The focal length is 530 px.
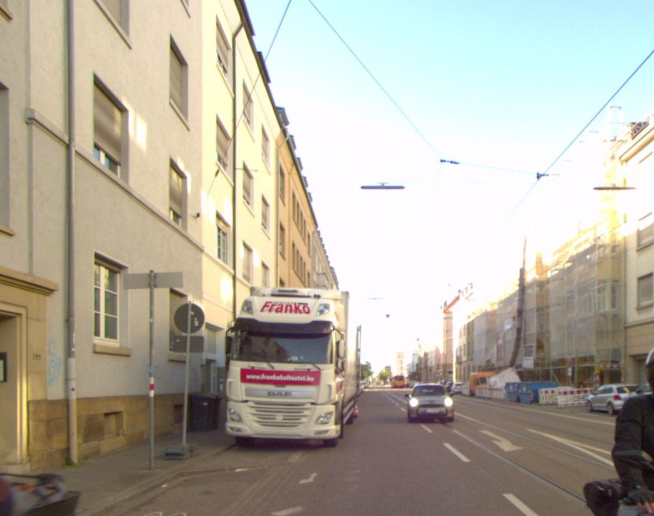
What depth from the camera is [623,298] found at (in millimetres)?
29228

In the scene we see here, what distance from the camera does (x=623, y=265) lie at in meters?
29.7

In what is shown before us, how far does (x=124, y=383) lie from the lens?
11.6 meters

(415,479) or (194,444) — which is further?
(194,444)

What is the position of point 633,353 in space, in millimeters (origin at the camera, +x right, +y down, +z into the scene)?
(17356, 5114, 27932)

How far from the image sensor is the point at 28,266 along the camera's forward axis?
905 cm

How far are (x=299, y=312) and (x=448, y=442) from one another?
5.15 metres

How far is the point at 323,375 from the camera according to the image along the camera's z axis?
1137 centimetres

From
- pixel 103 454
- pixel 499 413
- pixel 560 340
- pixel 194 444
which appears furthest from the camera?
pixel 560 340

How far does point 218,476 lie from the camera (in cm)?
873

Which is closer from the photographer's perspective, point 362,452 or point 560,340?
point 362,452

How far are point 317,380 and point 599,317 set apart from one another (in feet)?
85.6

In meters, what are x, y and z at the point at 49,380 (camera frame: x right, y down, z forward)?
(-4.43, 2.04, 9.11)

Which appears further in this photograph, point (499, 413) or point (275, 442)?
point (499, 413)

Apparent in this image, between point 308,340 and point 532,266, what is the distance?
3544 centimetres

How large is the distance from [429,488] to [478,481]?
1.02 m

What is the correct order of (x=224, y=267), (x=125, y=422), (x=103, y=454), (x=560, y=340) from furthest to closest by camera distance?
1. (x=560, y=340)
2. (x=224, y=267)
3. (x=125, y=422)
4. (x=103, y=454)

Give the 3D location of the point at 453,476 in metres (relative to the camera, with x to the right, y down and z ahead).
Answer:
(2.15, 3.66, 8.36)

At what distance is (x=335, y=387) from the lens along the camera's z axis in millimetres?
11475

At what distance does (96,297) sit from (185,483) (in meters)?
4.50

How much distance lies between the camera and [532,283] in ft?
139

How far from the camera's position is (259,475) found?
906 centimetres

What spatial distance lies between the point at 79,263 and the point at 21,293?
1.80 m
